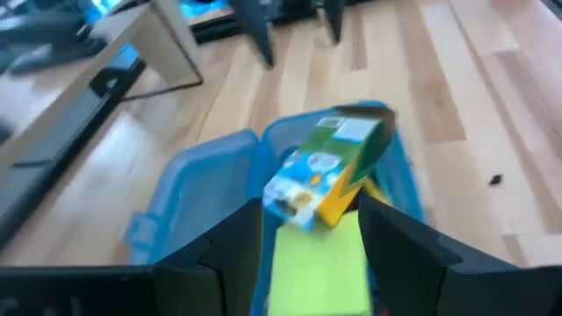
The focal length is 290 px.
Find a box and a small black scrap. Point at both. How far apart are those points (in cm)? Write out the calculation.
Box: pixel (311, 190), depth: about 23.2 cm
Small black scrap: pixel (496, 179), depth: about 24.7 cm
Difference across the image: about 16.5 cm
Depth difference = 24.7 - 23.2 = 1.5 cm
Total distance = sqrt(difference across the image^2 + depth difference^2) = sqrt(16.5^2 + 1.5^2) = 16.6 cm
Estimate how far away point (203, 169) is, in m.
0.375
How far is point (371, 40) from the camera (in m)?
0.444
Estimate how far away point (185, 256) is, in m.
0.062
